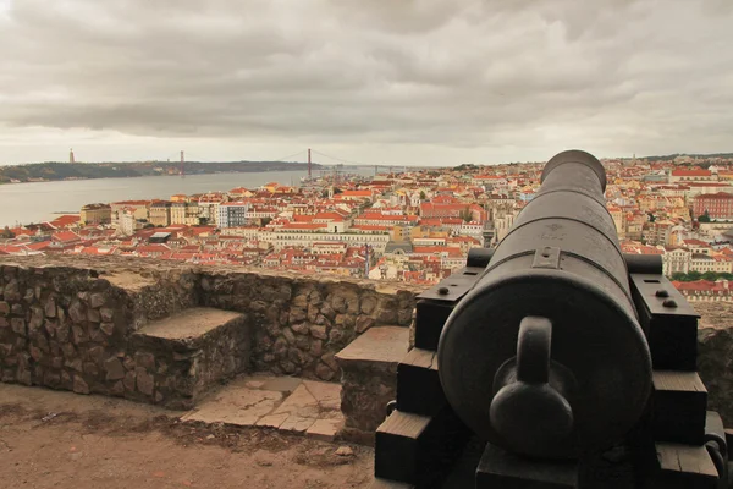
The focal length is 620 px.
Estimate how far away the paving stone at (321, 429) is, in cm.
301.1
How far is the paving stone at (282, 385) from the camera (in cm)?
361.9
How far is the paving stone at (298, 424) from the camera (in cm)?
307.2
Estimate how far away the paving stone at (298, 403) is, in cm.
329.5
